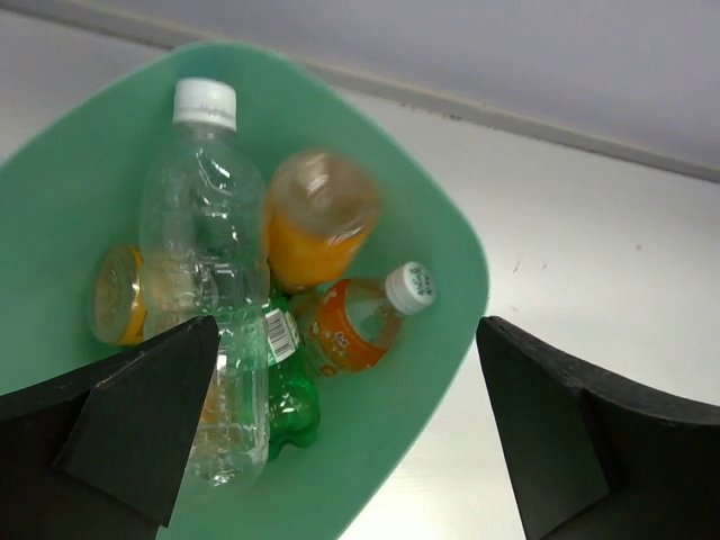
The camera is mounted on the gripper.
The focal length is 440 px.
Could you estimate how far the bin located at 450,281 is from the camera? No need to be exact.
about 25 cm
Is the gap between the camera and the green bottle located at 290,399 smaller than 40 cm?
yes
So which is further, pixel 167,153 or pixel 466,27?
pixel 466,27
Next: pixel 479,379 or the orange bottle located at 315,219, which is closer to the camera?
the orange bottle located at 315,219
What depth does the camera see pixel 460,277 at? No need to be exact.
about 24 cm
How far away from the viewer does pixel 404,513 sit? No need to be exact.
about 45 cm
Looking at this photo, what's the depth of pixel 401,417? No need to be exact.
about 22 cm
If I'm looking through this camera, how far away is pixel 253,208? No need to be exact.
about 24 cm
